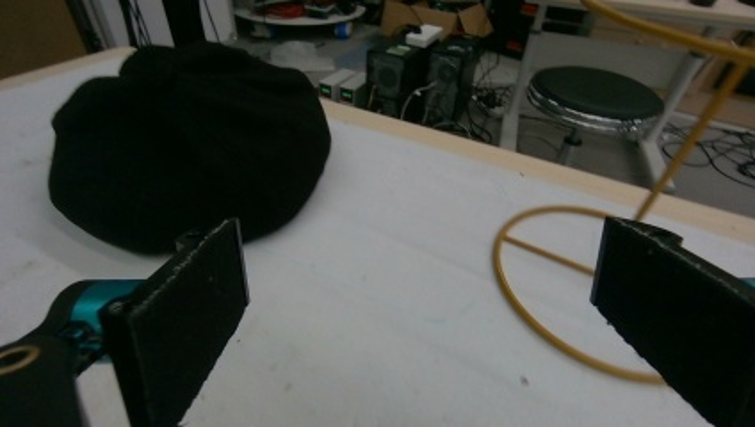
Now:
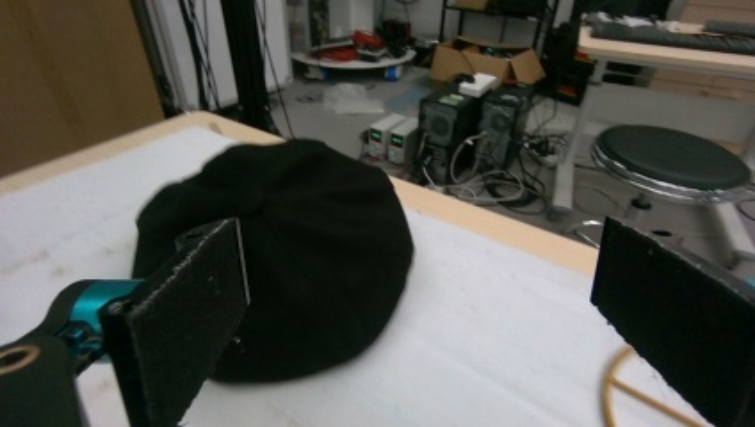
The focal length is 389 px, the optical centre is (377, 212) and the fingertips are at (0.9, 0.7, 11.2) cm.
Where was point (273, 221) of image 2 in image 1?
[183, 93]
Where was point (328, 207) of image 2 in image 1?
[242, 88]
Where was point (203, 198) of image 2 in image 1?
[116, 84]
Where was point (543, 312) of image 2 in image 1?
[452, 192]
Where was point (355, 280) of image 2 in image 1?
[269, 153]
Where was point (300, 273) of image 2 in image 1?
[213, 142]
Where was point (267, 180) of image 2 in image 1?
[180, 61]
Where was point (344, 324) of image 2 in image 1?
[260, 194]
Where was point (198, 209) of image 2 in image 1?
[111, 95]
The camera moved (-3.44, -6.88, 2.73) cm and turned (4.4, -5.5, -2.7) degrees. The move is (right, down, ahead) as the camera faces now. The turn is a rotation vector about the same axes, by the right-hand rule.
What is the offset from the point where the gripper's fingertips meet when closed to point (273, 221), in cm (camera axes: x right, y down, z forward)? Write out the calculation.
Match in image 1: (183, 93)
Lens distortion: small
Corrected for the turn = (183, 93) rotated by (-4.4, 5.5, 2.7) degrees = (236, 122)
Parallax in y = 122 - 221 = -99 px
Pixels from centre = 122 - 212 = -90 px
Depth = (focal length * move down - pixels from centre * move ahead) / parallax = (389 * (-6.88) - (-90) * 2.73) / (-99) = (-2676.32 - (-245.7)) / (-99) = -2430.62 / (-99) = 24.6 cm
Right of the camera = (x - centre x) * depth / focal length = (273 - 377) * 24.6 / 389 = -6.6 cm
Down from the camera = (y - centre y) * depth / focal length = (221 - 212) * 24.6 / 389 = 0.6 cm
Offset = (right, down, depth) - fingertips = (-6.6, 0.6, 24.6) - (0.9, 0.7, 11.2) = (-7.5, -0.1, 13.4) cm
Between the fingers? no
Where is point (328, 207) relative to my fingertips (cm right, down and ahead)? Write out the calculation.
Match in image 1: (242, 88)
Lens distortion: small
Corrected for the turn = (242, 88) rotated by (-4.4, 5.5, 2.7) degrees = (290, 118)
Parallax in y = 118 - 207 = -89 px
Pixels from centre = 118 - 212 = -94 px
Depth = (focal length * move down - pixels from centre * move ahead) / parallax = (389 * (-6.88) - (-94) * 2.73) / (-89) = (-2676.32 - (-256.62)) / (-89) = -2419.7 / (-89) = 27.2 cm
Right of the camera = (x - centre x) * depth / focal length = (328 - 377) * 27.2 / 389 = -3.4 cm
Down from the camera = (y - centre y) * depth / focal length = (207 - 212) * 27.2 / 389 = -0.3 cm
Offset = (right, down, depth) - fingertips = (-3.4, -0.3, 27.2) - (0.9, 0.7, 11.2) = (-4.3, -1.0, 16.0) cm
Between the fingers? no
